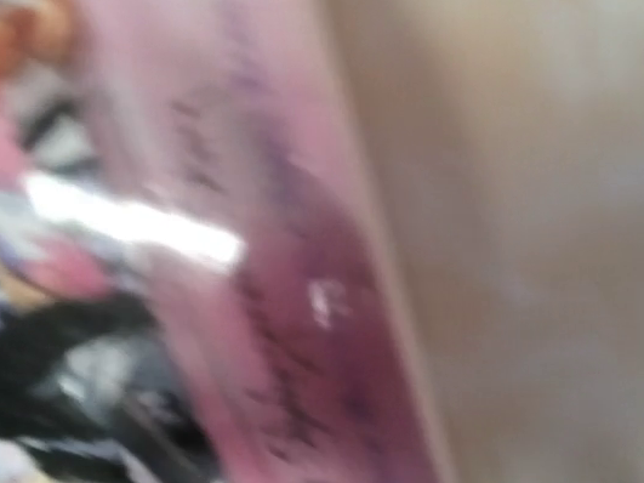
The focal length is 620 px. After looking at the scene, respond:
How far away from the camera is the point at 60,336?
0.349ft

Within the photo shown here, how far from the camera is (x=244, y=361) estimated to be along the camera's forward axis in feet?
0.32

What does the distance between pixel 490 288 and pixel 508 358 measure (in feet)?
0.04

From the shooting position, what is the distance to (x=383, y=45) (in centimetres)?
8.9

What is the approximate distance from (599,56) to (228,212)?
2.37 inches

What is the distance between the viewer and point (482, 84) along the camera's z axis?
0.285ft

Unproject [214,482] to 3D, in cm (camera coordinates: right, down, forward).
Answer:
(-1.9, 4.3, 10.6)

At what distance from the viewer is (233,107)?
9.4 centimetres

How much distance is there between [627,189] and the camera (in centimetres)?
8.5

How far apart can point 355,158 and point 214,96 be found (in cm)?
2.4

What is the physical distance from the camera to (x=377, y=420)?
0.10m

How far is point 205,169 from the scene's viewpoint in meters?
0.10

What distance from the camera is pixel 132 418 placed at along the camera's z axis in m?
0.11

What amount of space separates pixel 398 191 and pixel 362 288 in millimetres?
16

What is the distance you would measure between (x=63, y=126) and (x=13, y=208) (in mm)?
18

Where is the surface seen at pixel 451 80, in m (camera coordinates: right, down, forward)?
(0.019, -0.024, 0.088)

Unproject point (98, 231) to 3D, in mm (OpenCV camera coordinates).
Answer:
(-37, -2, 100)
